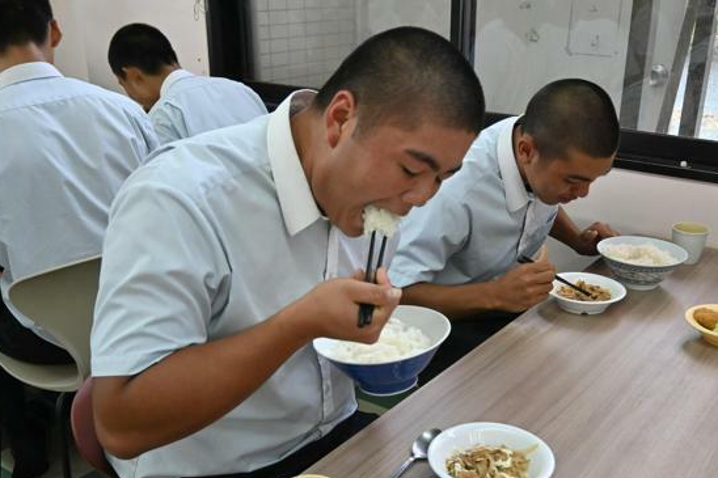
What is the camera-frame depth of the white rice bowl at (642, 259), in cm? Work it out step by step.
Edges: (597, 249), (687, 259)
Actual size across the line of sight ≈ 26.1 cm
Size in pixels = √((687 - 597)² + (259 - 249)²) = 91 px
Focal length ≈ 700 px
Depth = focal length × actual size / size in pixels = 700 × 26.1 / 91 = 200.8 cm
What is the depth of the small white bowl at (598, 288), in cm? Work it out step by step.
Edges: (552, 288), (624, 298)
Actual size across the line of sight ≈ 18.8 cm
Size in pixels = √((624 - 552)² + (298 - 288)²) = 73 px
Depth = focal length × actual size / size in pixels = 700 × 18.8 / 73 = 180.3 cm
